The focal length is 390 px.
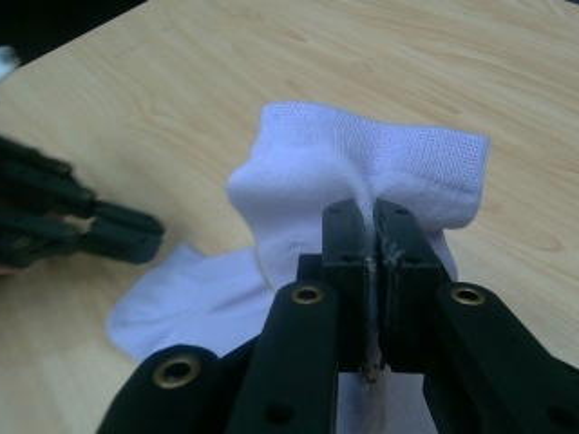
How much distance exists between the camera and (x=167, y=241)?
287mm

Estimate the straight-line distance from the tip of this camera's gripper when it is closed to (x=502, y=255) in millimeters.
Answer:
163

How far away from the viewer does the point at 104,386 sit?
0.771 feet

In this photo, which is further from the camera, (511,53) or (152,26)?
(152,26)

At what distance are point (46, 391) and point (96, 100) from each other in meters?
0.277

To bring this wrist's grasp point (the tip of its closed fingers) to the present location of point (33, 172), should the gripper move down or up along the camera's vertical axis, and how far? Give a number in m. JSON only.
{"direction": "up", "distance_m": 0.032}

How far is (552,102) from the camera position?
0.290 m

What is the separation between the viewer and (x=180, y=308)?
24.9 centimetres

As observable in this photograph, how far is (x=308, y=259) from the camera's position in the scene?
0.296 feet

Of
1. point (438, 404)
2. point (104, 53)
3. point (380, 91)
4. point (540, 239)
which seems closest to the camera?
point (438, 404)

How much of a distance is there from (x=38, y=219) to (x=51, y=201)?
2.5 cm

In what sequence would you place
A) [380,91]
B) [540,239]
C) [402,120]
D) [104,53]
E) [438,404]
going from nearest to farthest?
[438,404] → [540,239] → [402,120] → [380,91] → [104,53]

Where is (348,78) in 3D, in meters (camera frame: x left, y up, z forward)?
(-0.054, 0.125, 0.352)

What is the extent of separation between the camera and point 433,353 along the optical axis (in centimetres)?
7.3

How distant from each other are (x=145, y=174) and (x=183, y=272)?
0.110m

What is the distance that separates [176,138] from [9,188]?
0.459ft

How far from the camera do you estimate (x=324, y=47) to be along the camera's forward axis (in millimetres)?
385

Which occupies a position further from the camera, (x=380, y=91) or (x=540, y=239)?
(x=380, y=91)

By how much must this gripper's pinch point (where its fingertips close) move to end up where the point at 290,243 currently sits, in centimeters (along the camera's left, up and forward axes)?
(1.9, -0.1, 0.7)

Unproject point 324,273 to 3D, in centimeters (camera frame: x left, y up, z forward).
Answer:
(-0.7, -1.1, 7.6)

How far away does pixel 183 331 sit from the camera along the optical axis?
0.786 feet

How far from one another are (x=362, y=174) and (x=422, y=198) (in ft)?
0.058

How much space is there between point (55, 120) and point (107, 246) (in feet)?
0.764

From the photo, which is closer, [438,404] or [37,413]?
[438,404]

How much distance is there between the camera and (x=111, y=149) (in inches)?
14.07

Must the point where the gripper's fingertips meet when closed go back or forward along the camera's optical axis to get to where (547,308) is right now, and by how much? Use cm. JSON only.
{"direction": "forward", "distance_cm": 9.5}

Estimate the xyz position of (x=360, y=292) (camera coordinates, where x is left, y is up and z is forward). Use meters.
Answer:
(-0.014, -0.015, 0.075)
